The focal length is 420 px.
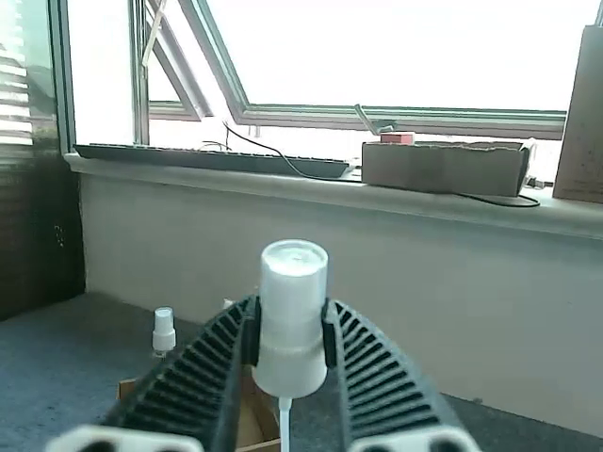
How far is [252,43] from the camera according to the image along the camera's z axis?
808mm

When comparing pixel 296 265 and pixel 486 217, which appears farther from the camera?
pixel 486 217

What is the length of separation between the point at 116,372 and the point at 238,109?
528 mm

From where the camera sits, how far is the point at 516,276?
1.627ft

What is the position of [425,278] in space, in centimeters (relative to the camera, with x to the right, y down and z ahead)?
(14.5, 6.5, 54.2)

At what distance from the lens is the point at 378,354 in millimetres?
101

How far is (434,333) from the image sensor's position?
1.807 feet

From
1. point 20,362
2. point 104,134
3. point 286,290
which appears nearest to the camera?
point 286,290

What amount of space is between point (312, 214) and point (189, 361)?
0.496m

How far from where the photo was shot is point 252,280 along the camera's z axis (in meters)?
0.659

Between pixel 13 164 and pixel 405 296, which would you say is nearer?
pixel 405 296

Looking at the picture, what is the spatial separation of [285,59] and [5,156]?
498 mm

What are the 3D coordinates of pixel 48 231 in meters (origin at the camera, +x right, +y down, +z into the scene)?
(-0.468, 0.007, 0.757)

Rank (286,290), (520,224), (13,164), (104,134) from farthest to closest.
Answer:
(104,134) > (13,164) > (520,224) > (286,290)

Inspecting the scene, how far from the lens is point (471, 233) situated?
50.7 cm

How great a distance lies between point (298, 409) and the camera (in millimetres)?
516

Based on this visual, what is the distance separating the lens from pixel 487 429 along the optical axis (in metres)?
0.493

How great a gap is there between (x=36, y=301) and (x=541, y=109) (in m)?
0.900

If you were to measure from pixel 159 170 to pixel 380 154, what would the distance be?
354mm

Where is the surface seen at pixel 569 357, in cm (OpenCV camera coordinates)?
(29.6, 15.0, 48.9)

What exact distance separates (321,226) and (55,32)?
0.574 m

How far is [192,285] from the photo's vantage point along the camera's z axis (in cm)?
71.3

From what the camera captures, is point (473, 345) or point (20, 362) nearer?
point (473, 345)
